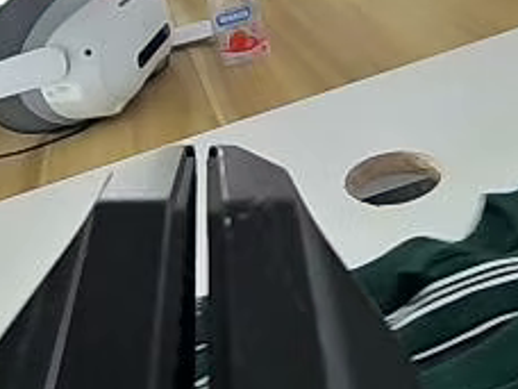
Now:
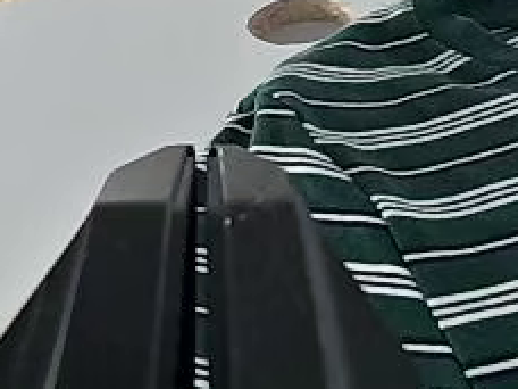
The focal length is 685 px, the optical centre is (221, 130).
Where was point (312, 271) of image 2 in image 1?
on the gripper
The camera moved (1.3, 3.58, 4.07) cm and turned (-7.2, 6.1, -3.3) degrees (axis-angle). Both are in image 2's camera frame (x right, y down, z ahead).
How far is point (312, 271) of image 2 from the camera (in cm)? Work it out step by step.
Same point in image 1: it moves with the camera, so can't triangulate
Depth by eye ≈ 6.7 cm
